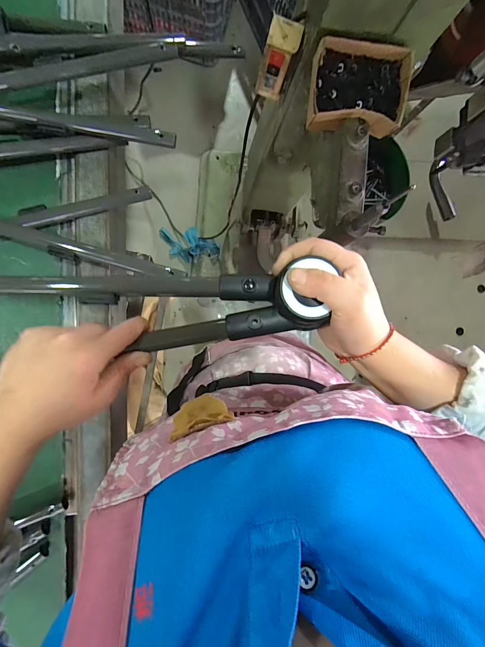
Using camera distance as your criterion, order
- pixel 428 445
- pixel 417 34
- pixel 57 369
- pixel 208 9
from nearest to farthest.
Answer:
1. pixel 428 445
2. pixel 57 369
3. pixel 417 34
4. pixel 208 9

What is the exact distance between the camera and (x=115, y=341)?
0.898 ft

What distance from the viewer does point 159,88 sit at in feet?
4.348

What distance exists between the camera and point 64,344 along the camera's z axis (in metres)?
0.254

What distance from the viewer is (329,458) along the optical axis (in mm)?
185

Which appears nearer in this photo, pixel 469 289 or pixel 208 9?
pixel 208 9

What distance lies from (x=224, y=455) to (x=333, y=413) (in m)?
0.073

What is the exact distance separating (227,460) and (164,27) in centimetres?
153.1

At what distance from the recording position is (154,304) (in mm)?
1218

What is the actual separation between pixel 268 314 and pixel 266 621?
7.78 inches

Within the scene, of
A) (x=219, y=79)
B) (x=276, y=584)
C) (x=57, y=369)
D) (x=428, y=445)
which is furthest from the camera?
(x=219, y=79)

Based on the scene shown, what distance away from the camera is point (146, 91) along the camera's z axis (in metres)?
1.335

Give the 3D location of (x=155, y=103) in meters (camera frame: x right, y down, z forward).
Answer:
(-0.360, -0.912, 1.351)

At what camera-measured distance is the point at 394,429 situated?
0.647 feet

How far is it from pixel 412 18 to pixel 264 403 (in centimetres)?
51.6

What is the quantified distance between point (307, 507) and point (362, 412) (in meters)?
0.067

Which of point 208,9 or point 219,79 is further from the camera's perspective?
point 219,79

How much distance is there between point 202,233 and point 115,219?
0.783 metres

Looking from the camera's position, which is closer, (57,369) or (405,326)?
(57,369)

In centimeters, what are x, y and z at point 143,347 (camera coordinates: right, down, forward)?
(-8.8, 2.1, 28.9)

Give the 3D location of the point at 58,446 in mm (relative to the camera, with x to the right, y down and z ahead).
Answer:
(-264, 177, 467)

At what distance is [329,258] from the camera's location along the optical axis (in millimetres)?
272

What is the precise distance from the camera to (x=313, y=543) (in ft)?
0.535
